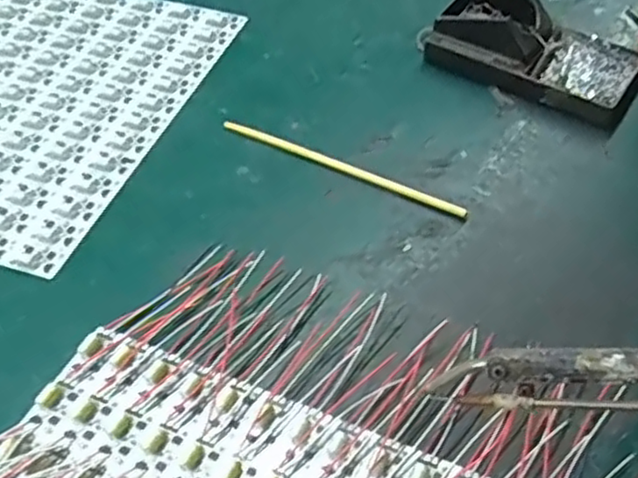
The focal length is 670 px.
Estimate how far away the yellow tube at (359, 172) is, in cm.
46.5
